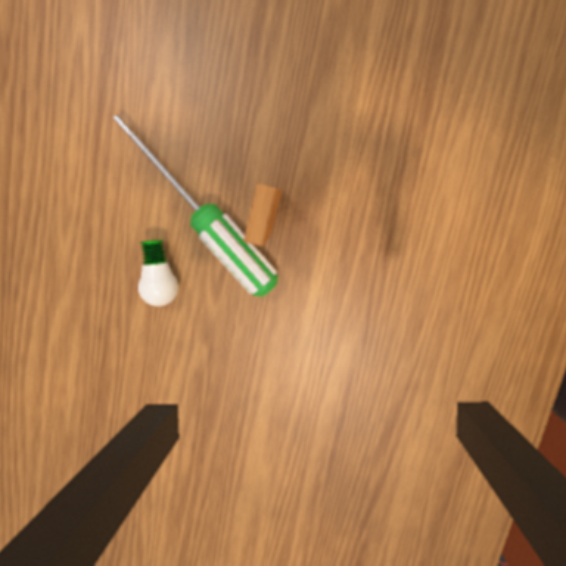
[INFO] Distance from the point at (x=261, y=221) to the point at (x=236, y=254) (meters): 0.04 m
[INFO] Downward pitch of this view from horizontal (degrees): 78 deg
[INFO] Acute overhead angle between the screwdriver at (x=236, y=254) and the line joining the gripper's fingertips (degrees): 51 deg
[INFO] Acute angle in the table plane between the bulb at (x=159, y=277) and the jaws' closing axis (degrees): 87 deg
